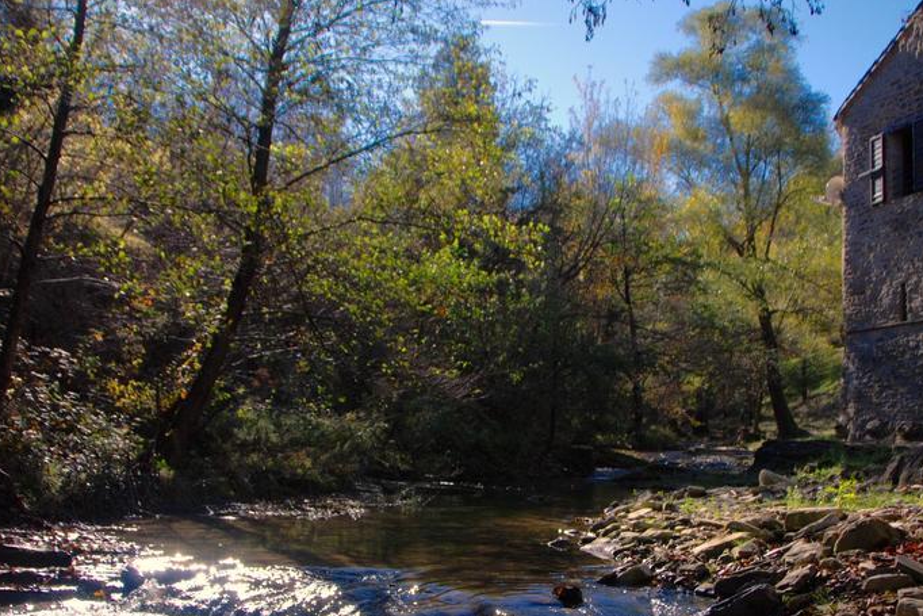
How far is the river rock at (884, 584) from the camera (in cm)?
591.0
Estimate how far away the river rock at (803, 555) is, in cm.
755.5
